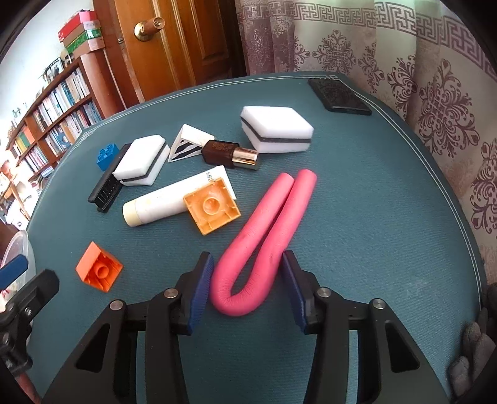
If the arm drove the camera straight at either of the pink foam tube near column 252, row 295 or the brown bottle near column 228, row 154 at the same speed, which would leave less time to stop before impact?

The pink foam tube

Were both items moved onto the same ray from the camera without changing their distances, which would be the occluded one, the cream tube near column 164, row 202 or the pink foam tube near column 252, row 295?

The cream tube

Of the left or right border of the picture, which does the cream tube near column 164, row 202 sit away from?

Right

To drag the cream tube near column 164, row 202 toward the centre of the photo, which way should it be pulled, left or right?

Right

